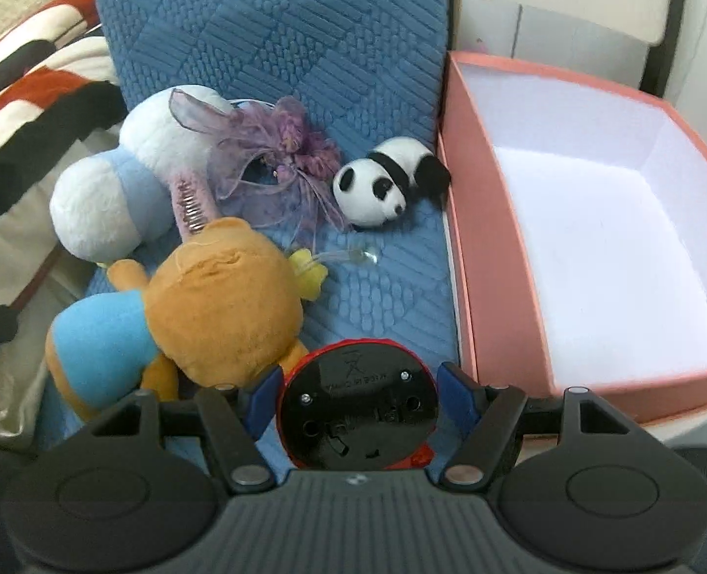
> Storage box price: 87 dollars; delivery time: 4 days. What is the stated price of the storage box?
87 dollars
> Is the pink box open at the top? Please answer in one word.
Yes
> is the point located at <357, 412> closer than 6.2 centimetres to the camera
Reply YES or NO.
NO.
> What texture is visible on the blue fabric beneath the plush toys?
The blue fabric has a quilted texture with raised, stitched lines.
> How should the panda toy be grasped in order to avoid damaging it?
The panda toy should be grasped gently around its body with only light pressure.
